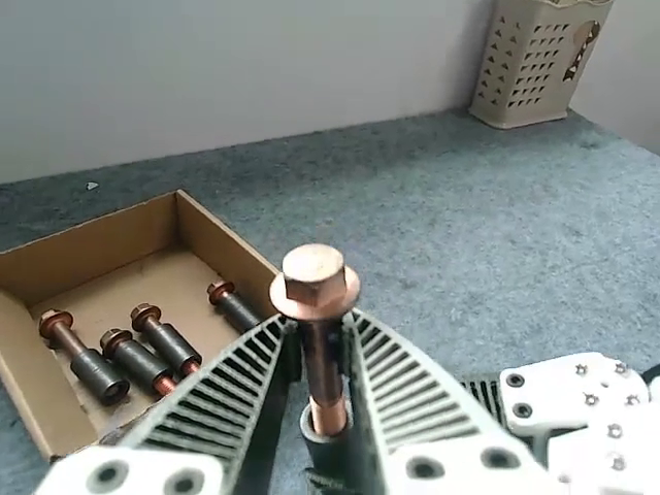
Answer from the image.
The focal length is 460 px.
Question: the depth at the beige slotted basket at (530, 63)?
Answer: Approx. 0.560 meters.

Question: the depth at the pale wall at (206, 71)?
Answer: Approx. 0.454 meters.

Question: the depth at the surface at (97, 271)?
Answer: Approx. 0.342 meters.

